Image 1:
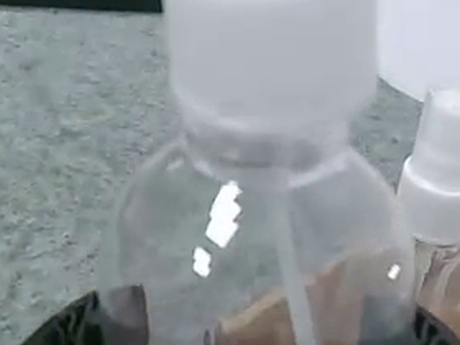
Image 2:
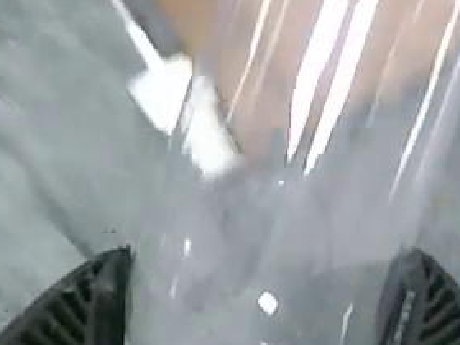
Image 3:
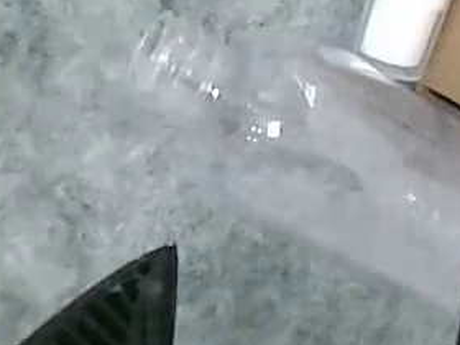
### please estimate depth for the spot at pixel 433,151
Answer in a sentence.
The spot at pixel 433,151 lies at roughly 19.9 cm from the camera.

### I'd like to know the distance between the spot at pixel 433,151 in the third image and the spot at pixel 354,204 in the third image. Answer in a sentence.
As the crow flies, the spot at pixel 433,151 in the third image to the spot at pixel 354,204 in the third image is 2.5 cm.

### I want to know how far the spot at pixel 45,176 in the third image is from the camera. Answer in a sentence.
The distance from the camera to the spot at pixel 45,176 in the third image is 17.4 cm.

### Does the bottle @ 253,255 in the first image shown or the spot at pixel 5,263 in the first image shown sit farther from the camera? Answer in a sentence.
Between the bottle @ 253,255 in the first image shown and the spot at pixel 5,263 in the first image shown, the more distant from the lens is the spot at pixel 5,263 in the first image shown.

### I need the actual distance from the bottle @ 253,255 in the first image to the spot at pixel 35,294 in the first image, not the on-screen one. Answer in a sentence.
Measured in 3D, the distance from the bottle @ 253,255 in the first image to the spot at pixel 35,294 in the first image is 22.3 cm.

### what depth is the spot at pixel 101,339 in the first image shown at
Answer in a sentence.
Measured from the camera, the spot at pixel 101,339 in the first image shown is 11.2 cm away.

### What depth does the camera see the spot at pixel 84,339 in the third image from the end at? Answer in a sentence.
Seen from the camera, the spot at pixel 84,339 in the third image from the end lies at a depth of 11.0 cm.

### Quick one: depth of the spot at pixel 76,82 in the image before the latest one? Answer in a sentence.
The camera sees the spot at pixel 76,82 in the image before the latest one at a depth of 25.0 cm.

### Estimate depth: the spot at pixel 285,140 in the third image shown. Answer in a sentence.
The depth of the spot at pixel 285,140 in the third image shown is 18.7 cm.

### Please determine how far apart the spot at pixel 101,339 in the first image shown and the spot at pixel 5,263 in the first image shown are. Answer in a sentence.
The estimated distance from the spot at pixel 5,263 in the first image shown to the spot at pixel 101,339 in the first image shown is 21.3 cm.

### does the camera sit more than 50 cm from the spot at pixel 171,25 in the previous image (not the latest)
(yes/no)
no

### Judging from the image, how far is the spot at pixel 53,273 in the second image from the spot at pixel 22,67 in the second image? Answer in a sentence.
The straight-line distance between the spot at pixel 53,273 in the second image and the spot at pixel 22,67 in the second image is 6.9 cm.

